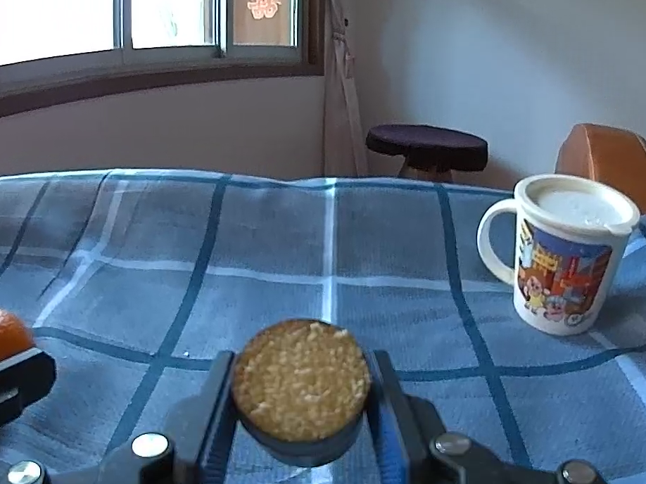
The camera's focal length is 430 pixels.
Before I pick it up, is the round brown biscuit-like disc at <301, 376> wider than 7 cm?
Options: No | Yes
No
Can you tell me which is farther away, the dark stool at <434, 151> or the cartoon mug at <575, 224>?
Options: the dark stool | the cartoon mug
the dark stool
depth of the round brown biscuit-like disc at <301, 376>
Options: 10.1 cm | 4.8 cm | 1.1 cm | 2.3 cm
10.1 cm
